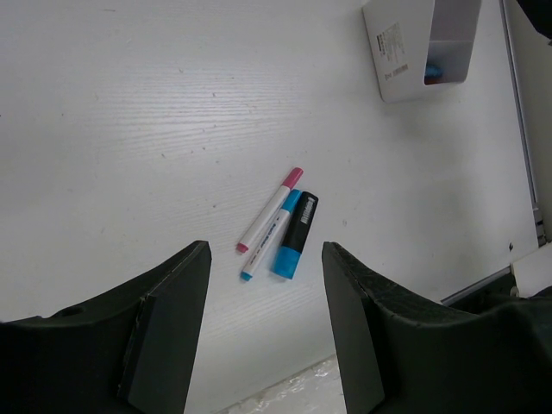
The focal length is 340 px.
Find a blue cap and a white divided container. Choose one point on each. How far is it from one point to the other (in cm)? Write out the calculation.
Blue cap: pixel (286, 262), depth ≈ 38.7 cm
White divided container: pixel (412, 34), depth ≈ 41.3 cm
Gap across the image ≈ 31.9 cm
Depth gap = 41.3 - 38.7 = 2.6 cm
Straight-line distance = √(gap across the image² + depth gap²) = √(31.9² + 2.6²) = 32.0 cm
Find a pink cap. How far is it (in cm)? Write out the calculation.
Pixel: (290, 181)
Edge pixels: (287, 186), (299, 168)
Size in the image = √((299 - 287)² + (186 - 168)²) = 22 px
Real size ≈ 2.7 cm
Depth = focal length · real size / size in the image = 340 · 2.7 / 22 = 41.7 cm
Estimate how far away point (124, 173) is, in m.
0.33
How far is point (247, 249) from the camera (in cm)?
37.6
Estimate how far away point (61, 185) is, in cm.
30.0
